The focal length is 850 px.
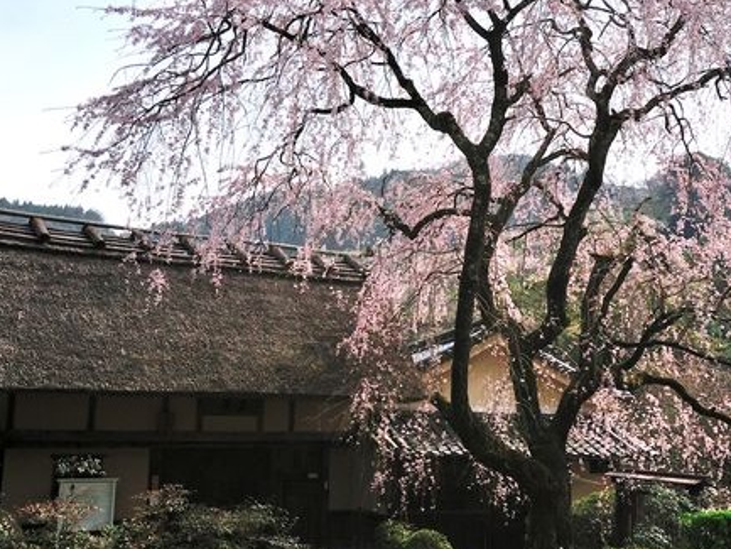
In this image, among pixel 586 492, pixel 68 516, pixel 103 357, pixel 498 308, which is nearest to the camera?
pixel 68 516

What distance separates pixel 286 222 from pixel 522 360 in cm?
368

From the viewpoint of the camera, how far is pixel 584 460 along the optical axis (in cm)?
1572

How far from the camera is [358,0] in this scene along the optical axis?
8.71 meters

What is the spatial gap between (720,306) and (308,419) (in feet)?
22.2

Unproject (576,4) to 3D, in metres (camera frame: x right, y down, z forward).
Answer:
(2.24, -2.86, 8.99)

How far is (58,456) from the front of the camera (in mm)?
12404

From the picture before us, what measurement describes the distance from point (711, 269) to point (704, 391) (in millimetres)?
2800

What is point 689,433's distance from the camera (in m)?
12.1

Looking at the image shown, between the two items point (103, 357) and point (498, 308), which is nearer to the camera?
point (498, 308)

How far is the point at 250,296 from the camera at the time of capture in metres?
15.2

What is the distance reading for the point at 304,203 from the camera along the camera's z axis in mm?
10468

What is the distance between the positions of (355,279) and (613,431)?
233 inches

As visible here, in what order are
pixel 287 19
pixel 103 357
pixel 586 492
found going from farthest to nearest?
1. pixel 586 492
2. pixel 103 357
3. pixel 287 19

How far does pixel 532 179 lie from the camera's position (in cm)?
1078

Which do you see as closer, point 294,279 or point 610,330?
point 610,330

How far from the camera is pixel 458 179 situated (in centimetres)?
1148

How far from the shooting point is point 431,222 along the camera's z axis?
1097cm

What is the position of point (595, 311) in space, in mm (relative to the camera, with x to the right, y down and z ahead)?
(2810, 451, 10489)

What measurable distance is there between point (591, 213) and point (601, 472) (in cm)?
603

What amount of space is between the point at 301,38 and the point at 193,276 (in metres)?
7.11

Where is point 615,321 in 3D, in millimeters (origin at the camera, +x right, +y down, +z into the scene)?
(3476, 654, 11929)

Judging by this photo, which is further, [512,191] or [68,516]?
[512,191]
